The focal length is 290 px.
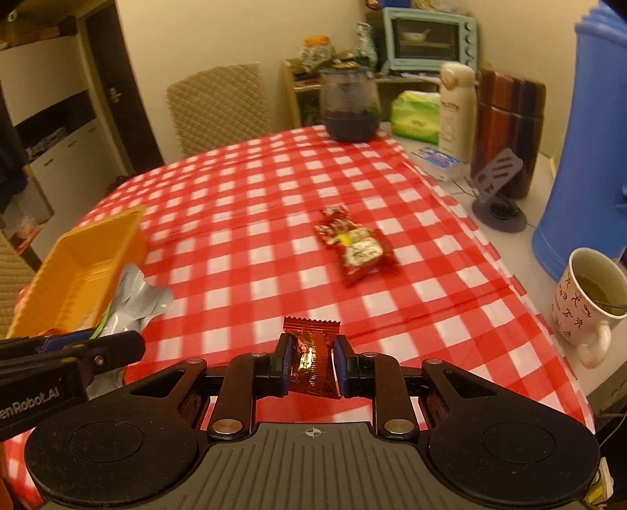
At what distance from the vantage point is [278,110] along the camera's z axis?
1.320 metres

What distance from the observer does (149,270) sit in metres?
0.375

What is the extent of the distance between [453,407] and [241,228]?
384 millimetres

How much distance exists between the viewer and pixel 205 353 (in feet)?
0.882

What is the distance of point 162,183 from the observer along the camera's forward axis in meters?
0.595

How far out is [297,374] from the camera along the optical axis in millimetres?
124

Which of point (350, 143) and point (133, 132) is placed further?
point (133, 132)

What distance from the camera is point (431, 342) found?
24.4cm

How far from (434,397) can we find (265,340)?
0.710 ft

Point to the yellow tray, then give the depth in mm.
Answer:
(78, 271), 401 mm

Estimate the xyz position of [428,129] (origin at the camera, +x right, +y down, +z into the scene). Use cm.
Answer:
(24.7, -30.2, 53.9)

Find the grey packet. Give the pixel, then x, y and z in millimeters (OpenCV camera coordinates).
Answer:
(135,300), at (-118, 20, 170)

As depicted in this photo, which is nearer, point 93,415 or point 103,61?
point 93,415

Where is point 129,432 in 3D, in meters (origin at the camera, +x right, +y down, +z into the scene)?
(-0.040, 0.035, 0.047)

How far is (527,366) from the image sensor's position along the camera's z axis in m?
0.204

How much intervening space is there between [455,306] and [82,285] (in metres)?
0.536

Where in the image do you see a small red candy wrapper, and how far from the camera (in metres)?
(312, 355), 0.128 metres

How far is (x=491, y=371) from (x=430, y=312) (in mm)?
85

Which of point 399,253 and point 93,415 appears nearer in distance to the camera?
point 93,415

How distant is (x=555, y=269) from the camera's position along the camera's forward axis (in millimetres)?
260
